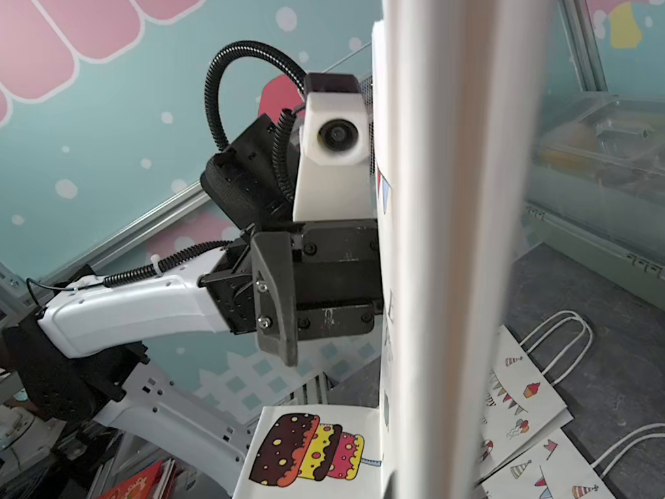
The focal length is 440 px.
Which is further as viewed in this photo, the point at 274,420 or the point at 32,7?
the point at 32,7

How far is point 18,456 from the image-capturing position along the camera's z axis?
130.9 cm

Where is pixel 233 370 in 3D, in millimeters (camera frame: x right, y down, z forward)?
(-180, 218, 900)

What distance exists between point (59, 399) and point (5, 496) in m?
1.492

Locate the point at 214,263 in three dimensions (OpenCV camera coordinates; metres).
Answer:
(-0.099, 0.011, 0.415)

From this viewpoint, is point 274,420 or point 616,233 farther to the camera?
point 616,233

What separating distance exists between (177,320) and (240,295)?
7.6 centimetres

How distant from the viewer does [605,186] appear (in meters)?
0.530

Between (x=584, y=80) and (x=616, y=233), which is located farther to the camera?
(x=584, y=80)

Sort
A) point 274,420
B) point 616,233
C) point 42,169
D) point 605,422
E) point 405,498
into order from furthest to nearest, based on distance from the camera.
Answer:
point 42,169 → point 616,233 → point 605,422 → point 274,420 → point 405,498

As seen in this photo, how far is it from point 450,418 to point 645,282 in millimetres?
631

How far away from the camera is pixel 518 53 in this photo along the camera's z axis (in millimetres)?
52

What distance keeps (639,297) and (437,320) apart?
69.8 centimetres

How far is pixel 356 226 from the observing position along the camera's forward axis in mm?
267

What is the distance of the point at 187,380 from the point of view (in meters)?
0.897

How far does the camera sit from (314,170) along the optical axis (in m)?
0.261

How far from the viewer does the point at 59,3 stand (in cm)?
67.7

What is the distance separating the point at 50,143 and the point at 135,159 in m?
0.109

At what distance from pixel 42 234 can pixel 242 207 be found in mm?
567

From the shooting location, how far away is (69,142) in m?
0.736

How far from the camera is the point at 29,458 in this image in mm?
1304

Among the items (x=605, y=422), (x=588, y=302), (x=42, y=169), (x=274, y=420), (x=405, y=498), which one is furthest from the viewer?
(x=42, y=169)

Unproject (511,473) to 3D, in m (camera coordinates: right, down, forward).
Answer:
(0.222, 0.260, 0.509)
